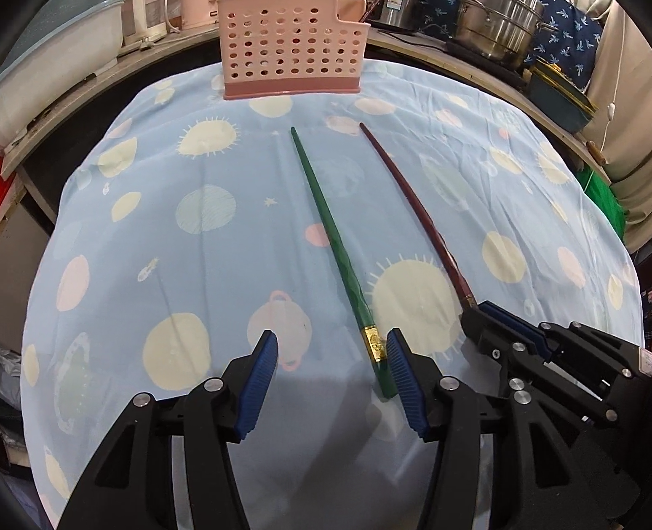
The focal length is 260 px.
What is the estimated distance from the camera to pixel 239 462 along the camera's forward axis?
0.311 ft

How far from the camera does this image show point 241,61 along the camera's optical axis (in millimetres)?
231

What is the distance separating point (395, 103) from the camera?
281mm

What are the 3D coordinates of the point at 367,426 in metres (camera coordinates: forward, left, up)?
(0.111, -0.021, -0.081)

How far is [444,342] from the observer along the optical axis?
0.136 meters

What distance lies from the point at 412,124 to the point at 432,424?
28.8 cm

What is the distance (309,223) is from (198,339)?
0.333 feet

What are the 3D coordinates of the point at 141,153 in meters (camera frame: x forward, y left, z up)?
(0.200, 0.192, 0.115)

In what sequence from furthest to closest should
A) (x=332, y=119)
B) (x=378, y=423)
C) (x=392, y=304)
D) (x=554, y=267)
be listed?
1. (x=332, y=119)
2. (x=554, y=267)
3. (x=392, y=304)
4. (x=378, y=423)

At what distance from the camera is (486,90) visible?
43.3 cm

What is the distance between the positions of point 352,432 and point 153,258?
16.1 cm

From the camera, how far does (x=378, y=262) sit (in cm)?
16.0

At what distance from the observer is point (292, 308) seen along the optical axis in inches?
5.57

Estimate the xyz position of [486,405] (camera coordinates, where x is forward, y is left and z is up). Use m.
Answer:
(0.066, -0.054, -0.048)

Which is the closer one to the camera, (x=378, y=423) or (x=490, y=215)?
(x=378, y=423)

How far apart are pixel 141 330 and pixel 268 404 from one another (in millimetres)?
88

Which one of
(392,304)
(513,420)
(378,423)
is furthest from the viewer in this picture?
(392,304)

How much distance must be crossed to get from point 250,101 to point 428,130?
8.10 inches

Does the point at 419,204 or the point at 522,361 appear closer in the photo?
the point at 522,361

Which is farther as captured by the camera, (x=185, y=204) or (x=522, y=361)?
(x=185, y=204)

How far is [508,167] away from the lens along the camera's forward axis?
9.32 inches

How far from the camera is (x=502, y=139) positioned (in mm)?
267

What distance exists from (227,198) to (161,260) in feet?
0.218
